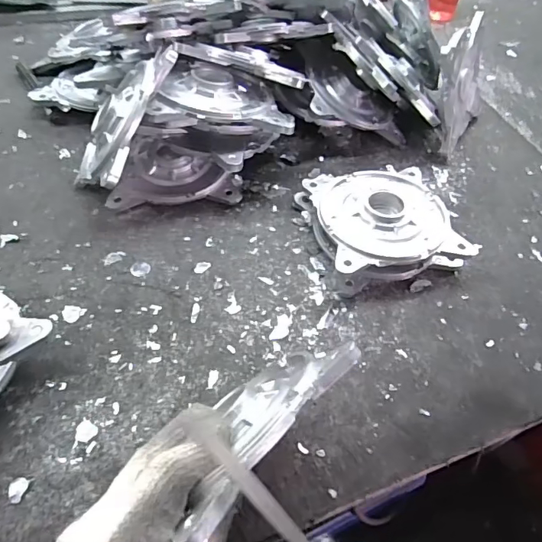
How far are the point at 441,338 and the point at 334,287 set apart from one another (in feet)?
0.375

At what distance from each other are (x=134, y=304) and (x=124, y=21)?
0.287 metres

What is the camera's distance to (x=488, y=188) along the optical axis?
1.902 ft

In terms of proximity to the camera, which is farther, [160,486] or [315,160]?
[315,160]

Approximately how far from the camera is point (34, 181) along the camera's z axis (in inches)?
20.84

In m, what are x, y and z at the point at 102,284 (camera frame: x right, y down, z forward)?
(-0.163, 0.012, 0.461)

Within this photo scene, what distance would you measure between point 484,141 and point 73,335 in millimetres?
567

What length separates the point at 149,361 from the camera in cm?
41.8

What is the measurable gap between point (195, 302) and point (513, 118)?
54.7 centimetres

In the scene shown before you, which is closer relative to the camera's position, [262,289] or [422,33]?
[262,289]

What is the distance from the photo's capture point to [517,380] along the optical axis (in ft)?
1.421

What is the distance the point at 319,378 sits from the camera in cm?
29.3

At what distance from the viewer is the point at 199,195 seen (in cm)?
52.6

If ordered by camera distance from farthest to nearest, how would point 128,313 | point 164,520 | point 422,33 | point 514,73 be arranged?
1. point 514,73
2. point 422,33
3. point 128,313
4. point 164,520

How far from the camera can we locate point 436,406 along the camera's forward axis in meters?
0.416

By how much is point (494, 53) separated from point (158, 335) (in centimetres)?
72.5

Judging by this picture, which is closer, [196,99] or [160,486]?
[160,486]

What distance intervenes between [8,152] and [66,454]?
366 millimetres

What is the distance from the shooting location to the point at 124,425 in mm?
388

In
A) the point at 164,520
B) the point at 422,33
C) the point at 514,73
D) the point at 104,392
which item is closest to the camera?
the point at 164,520

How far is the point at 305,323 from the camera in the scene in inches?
17.89

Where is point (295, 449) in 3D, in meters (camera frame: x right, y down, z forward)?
(0.020, 0.142, 0.387)

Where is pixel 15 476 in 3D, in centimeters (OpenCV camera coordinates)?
(-18.6, 14.9, 35.9)
